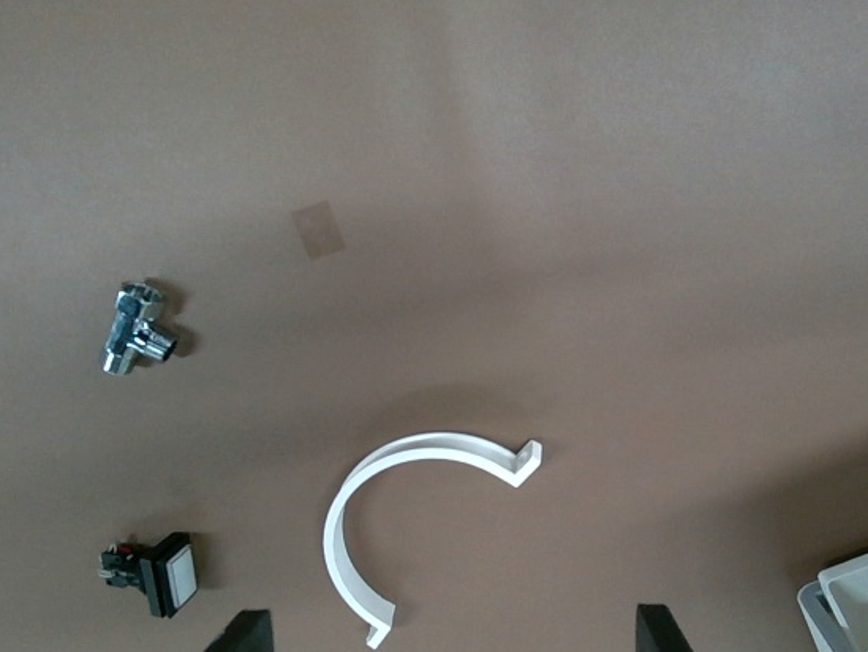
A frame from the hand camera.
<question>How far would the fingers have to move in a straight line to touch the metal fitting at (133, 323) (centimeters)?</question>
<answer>31</answer>
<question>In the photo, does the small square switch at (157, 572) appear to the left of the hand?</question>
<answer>Yes</answer>
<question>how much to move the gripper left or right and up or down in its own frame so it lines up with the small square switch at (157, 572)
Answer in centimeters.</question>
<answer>22 to the left and 9 down</answer>
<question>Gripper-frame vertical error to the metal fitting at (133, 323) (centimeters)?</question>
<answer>8 up</answer>
